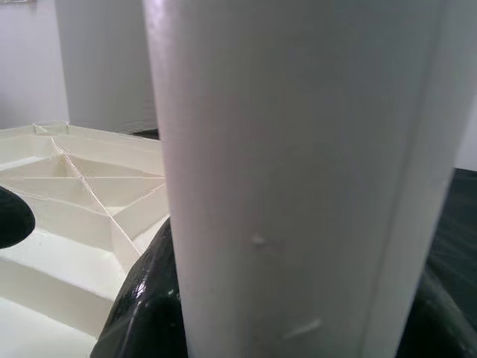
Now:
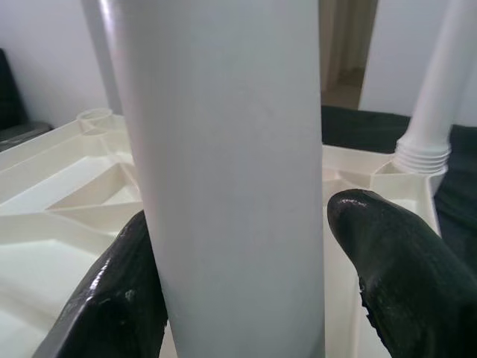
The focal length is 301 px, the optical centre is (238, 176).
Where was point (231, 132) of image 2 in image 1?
out of view
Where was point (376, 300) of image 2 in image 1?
on the gripper
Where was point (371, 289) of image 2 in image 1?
on the gripper
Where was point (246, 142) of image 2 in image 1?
out of view
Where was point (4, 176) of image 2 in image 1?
out of view
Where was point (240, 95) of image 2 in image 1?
out of view
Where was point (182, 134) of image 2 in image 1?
out of view
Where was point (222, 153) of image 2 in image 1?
out of view
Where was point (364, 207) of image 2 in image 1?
on the gripper
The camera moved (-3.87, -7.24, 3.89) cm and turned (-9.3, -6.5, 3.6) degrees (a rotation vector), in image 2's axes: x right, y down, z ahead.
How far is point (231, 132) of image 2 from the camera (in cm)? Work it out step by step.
Match in image 1: out of view, so can't triangulate
Depth ≈ 5.6 cm
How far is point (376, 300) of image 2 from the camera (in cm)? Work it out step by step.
Match in image 1: it moves with the camera, so can't triangulate
Depth ≈ 7.0 cm
